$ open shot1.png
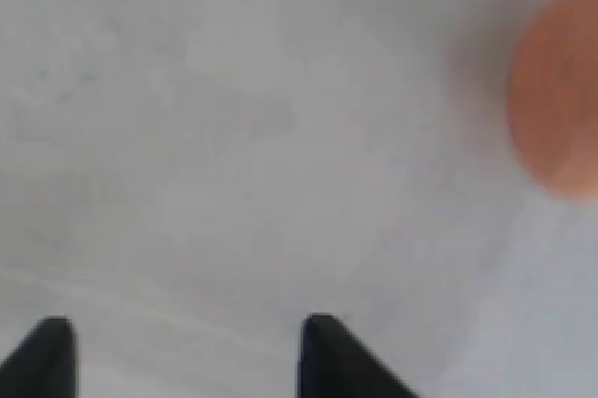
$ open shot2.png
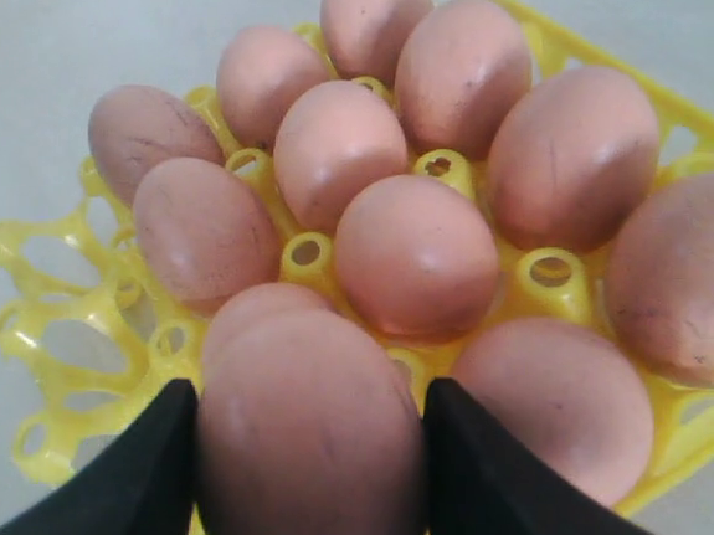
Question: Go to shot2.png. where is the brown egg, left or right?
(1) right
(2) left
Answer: 1

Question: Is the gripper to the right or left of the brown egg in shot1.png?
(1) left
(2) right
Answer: 1

